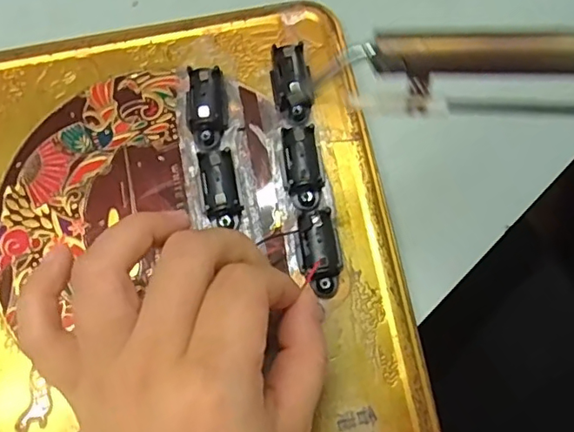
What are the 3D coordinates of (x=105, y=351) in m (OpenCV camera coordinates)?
(-0.052, 0.039, 0.159)

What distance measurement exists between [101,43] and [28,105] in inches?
1.74

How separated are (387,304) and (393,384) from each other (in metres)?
0.032

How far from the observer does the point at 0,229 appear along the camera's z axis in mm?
239

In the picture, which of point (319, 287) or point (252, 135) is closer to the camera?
point (319, 287)

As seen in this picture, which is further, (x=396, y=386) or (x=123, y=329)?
(x=396, y=386)

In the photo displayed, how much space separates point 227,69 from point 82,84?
6.7cm

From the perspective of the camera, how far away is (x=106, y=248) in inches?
6.49

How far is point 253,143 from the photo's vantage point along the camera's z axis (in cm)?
24.8

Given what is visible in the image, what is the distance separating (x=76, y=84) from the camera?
256 millimetres

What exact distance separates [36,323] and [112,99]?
0.121m

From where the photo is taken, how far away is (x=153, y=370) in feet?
0.504

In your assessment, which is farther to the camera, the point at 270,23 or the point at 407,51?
the point at 270,23

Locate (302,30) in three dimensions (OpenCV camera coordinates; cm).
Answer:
(0.7, -8.8, 26.2)

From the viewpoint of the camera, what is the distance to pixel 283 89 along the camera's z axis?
24.3cm

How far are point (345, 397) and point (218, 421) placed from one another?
0.090m

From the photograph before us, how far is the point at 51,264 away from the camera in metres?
0.178

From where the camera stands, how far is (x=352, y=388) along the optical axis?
224 mm

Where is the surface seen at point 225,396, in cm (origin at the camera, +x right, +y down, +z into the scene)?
(-1.6, 4.8, 14.7)

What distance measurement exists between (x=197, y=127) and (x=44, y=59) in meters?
0.085

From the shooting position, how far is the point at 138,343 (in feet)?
0.521

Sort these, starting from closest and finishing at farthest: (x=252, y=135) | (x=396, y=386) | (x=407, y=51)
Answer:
(x=407, y=51)
(x=396, y=386)
(x=252, y=135)

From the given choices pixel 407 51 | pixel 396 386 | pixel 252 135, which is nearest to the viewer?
pixel 407 51
